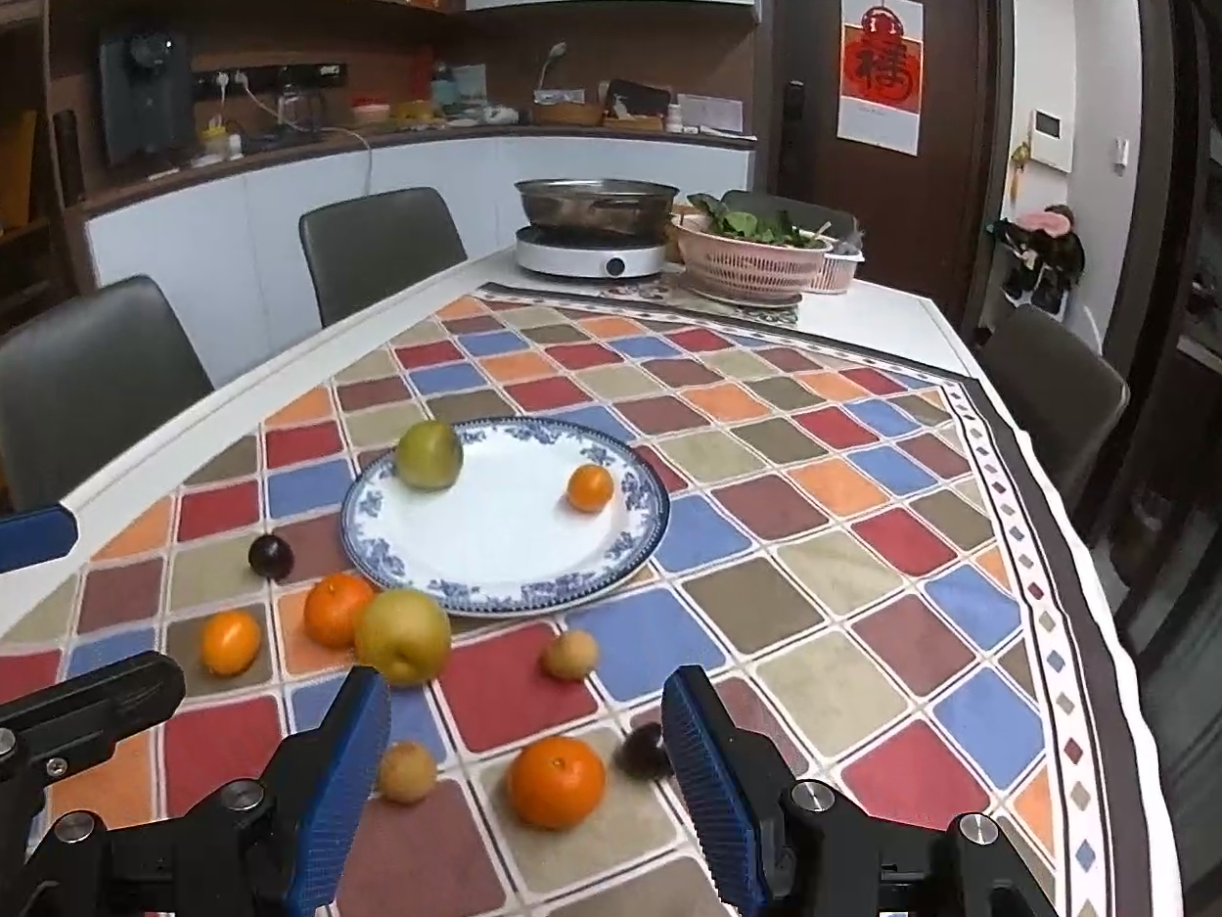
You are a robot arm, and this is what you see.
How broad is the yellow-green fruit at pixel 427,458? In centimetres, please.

4.7 cm.

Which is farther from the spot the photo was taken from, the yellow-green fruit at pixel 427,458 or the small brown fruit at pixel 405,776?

The yellow-green fruit.

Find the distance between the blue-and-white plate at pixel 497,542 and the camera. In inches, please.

15.0 in.

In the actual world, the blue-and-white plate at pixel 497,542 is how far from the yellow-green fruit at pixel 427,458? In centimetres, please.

7.8 cm.

